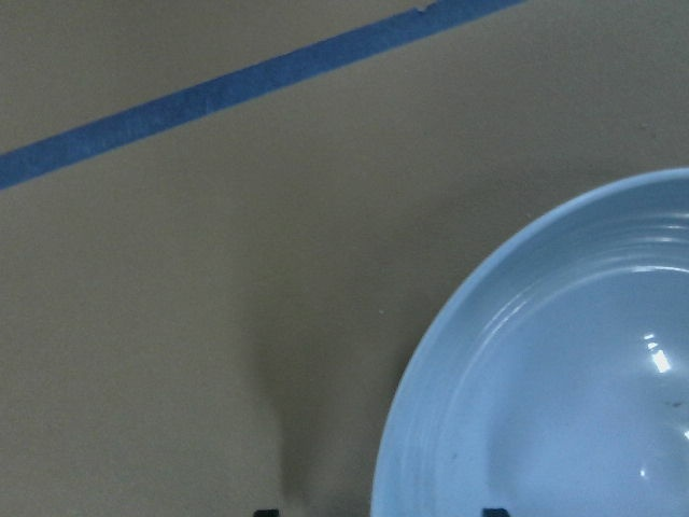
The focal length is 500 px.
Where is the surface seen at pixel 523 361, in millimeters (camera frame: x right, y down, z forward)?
(56, 32, 158)

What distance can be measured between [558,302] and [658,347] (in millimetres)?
37

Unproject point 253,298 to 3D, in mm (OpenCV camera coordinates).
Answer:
(-29, 12, 159)

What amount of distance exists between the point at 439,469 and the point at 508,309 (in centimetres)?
5.3

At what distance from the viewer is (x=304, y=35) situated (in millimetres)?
158

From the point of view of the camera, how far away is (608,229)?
15.1cm

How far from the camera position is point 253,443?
0.161 m

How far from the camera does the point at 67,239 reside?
0.153 meters

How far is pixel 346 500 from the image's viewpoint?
0.165 meters

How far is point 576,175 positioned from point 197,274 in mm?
129

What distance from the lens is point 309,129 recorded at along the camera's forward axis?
15.9cm

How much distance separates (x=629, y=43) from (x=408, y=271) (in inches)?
4.27

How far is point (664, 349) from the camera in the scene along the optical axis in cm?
16.1

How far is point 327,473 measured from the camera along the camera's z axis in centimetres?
16.4

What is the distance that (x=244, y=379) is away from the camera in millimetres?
160

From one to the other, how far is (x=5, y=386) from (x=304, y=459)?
0.095m

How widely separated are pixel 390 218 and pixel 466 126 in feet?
0.129

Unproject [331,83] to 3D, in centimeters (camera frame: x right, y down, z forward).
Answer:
(-0.4, -5.7, 16.0)
